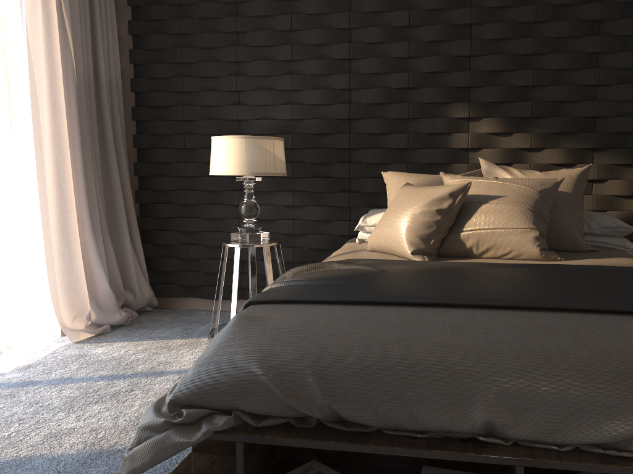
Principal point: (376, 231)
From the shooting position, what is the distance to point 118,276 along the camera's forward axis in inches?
143

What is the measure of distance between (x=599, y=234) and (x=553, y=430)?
1.85 meters

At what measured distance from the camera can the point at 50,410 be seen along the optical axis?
2349 millimetres

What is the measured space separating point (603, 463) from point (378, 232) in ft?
5.10

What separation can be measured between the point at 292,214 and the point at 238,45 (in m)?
1.23

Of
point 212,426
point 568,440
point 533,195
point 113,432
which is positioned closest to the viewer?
point 568,440

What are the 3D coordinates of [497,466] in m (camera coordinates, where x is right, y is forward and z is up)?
(0.40, 1.79, -0.77)

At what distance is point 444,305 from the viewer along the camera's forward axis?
1.80 meters

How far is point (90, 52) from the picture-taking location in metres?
3.53

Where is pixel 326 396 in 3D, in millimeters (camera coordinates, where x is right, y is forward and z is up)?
(-143, 1566, -476)

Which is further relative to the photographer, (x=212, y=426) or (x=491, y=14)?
(x=491, y=14)

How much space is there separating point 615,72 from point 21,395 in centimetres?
371

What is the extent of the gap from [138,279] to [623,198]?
3.33 m

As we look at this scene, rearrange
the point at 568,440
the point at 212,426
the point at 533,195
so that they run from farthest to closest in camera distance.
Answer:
the point at 533,195, the point at 212,426, the point at 568,440

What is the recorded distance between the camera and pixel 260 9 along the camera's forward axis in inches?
145

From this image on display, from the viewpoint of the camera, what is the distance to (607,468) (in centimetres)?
144

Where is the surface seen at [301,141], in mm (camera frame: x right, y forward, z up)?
(-512, 3751, 621)

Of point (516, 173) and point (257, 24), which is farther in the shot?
point (257, 24)

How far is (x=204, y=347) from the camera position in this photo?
3.20 meters

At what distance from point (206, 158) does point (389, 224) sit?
5.92ft

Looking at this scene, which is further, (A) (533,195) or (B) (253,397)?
(A) (533,195)

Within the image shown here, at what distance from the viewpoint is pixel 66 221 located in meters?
3.22

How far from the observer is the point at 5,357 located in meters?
2.81
